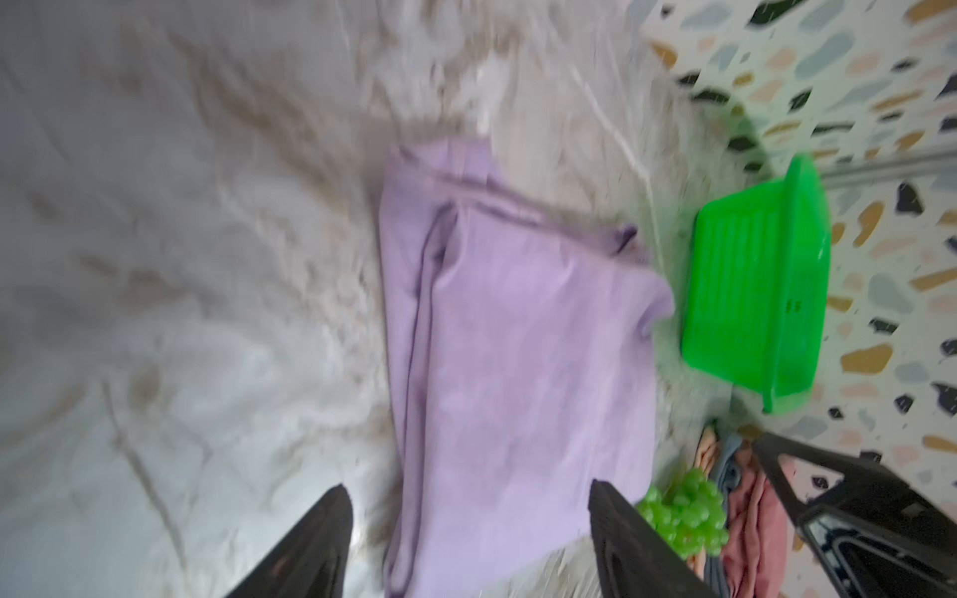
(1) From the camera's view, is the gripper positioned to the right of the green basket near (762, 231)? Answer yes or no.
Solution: no
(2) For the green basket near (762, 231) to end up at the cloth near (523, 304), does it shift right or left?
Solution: left
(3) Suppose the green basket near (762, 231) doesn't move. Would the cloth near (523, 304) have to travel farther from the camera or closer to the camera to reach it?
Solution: farther
